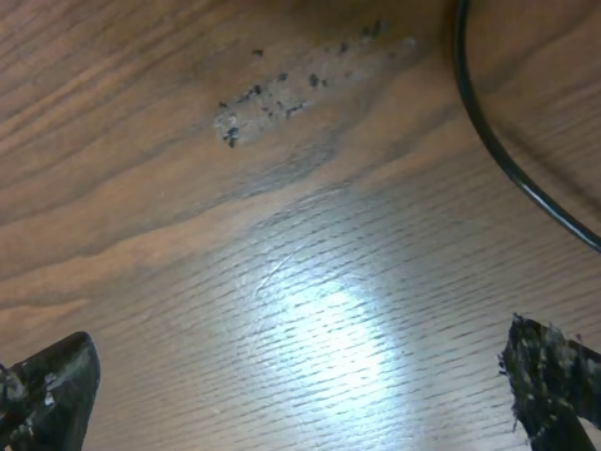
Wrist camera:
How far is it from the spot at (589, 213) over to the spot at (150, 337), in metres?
~0.203 metres

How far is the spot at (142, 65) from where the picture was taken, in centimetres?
~15.9 centimetres

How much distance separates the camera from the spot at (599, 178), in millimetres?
~158 millimetres

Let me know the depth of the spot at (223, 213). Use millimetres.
~176 millimetres

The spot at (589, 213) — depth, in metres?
~0.163 metres

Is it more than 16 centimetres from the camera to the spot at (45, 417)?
no

